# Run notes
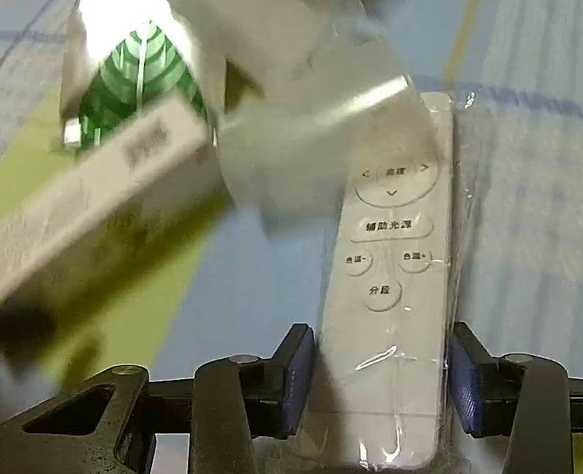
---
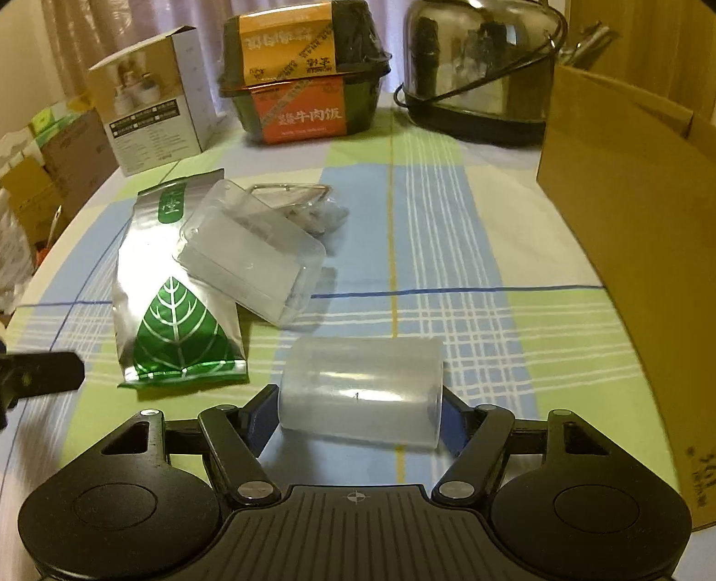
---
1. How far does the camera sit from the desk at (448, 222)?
26.5 cm
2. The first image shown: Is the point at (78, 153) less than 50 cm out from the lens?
yes
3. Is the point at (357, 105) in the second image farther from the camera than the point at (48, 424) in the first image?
yes
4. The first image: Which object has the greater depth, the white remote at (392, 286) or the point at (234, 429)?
the white remote at (392, 286)
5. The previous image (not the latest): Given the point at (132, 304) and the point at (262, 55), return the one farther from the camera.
the point at (262, 55)
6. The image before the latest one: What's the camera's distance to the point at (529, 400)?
7.6 cm
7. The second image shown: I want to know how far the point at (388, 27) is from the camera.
104.1 cm
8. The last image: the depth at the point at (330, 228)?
26.5 cm
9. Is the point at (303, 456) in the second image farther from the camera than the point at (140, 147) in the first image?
no
